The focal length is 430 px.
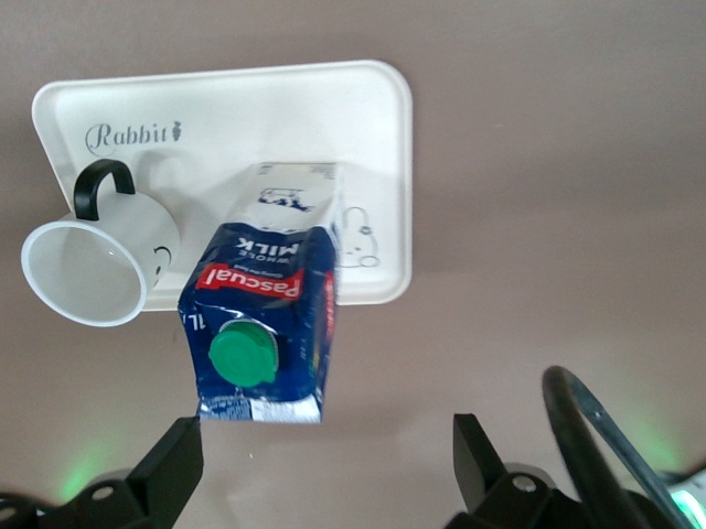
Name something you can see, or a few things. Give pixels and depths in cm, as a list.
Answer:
- milk [267, 320]: 20.3 cm
- cream tray [221, 105]: 34.4 cm
- cup [102, 263]: 38.7 cm

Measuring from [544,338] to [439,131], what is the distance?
254mm

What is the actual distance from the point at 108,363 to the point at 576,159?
539 mm

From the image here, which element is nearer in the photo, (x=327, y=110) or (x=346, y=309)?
(x=327, y=110)

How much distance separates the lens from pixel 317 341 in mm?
223

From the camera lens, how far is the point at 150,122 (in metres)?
0.35

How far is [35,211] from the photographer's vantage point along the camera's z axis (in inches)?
15.80

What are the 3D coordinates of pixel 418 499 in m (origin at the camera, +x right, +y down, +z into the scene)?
(0.091, 0.338, 0.612)

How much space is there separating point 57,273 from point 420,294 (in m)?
0.33

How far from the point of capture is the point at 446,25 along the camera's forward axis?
31.3 cm

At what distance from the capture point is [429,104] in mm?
341

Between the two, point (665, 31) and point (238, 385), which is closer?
point (238, 385)

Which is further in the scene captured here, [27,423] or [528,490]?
[27,423]

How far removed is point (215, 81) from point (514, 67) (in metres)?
0.23

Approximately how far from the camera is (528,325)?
0.45 meters

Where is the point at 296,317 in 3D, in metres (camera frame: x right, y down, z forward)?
(-0.028, 0.025, 0.204)

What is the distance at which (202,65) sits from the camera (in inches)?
13.10

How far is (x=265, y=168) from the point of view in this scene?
352 mm
